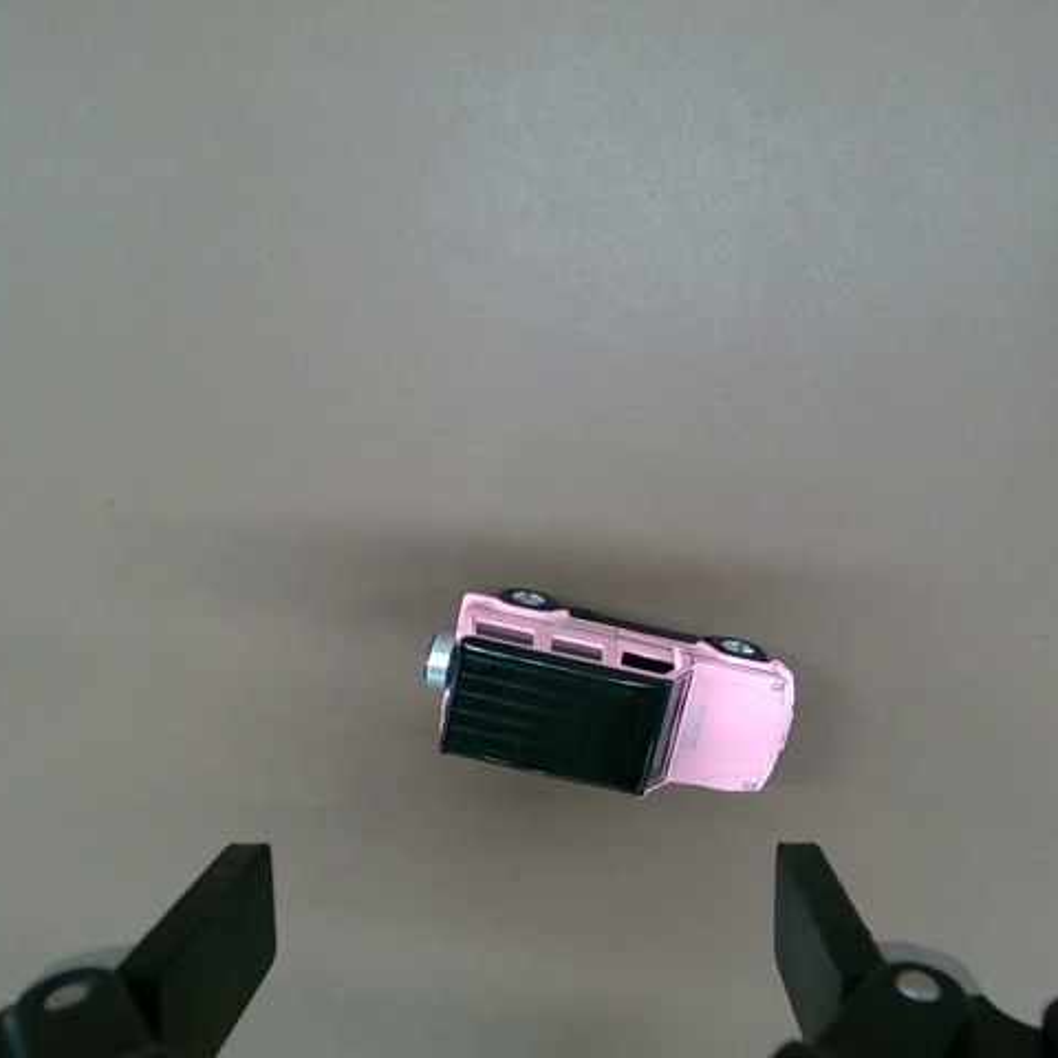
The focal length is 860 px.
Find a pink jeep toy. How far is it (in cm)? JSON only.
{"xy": [565, 693], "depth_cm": 27.4}
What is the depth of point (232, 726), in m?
0.336
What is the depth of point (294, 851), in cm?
34.6
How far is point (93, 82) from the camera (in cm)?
28.8
